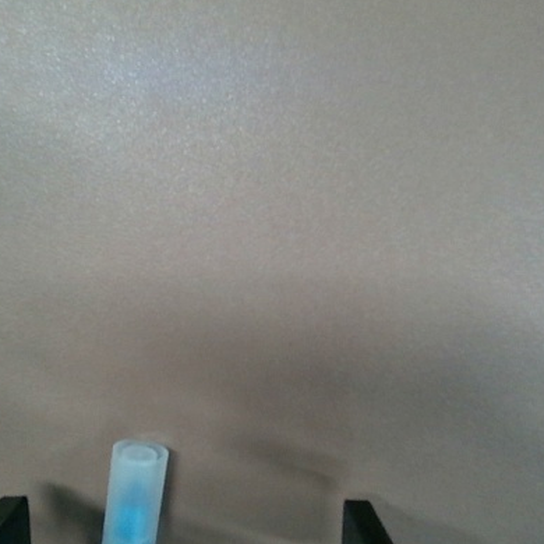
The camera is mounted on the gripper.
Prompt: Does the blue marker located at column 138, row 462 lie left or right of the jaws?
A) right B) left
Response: B

